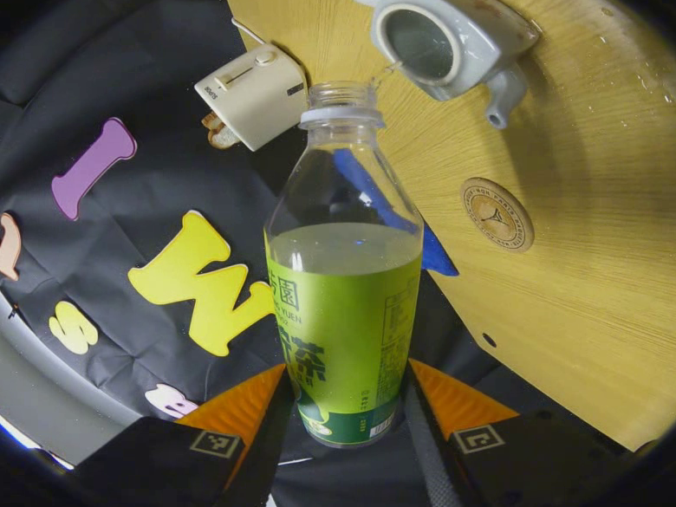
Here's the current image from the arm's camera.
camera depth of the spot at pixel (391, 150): 39.6 cm
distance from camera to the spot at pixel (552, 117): 12.2 cm
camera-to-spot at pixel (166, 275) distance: 56.9 cm
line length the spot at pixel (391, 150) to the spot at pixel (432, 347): 61.6 cm
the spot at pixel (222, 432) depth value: 7.1 cm
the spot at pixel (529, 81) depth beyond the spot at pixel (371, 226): 2.9 cm
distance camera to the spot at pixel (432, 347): 71.7 cm
